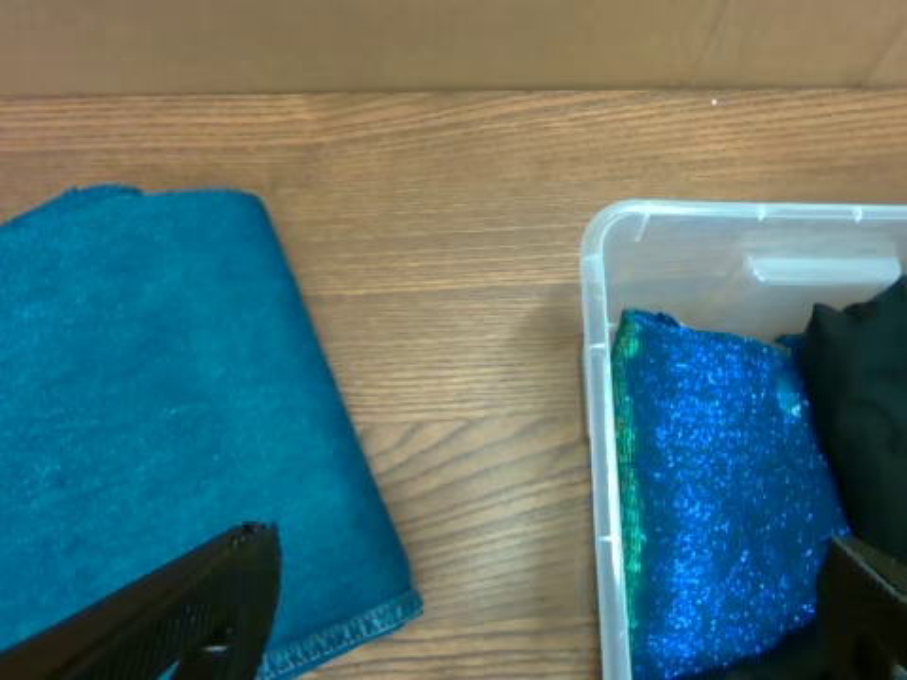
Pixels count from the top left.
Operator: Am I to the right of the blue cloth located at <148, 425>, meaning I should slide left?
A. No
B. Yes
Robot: B
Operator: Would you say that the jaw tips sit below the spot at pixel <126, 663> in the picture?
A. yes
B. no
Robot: B
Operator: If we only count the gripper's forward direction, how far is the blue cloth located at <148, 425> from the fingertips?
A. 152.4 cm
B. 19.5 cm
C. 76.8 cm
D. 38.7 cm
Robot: B
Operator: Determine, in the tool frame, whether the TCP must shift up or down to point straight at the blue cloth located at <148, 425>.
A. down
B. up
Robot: A
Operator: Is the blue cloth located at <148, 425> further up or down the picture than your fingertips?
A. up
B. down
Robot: A
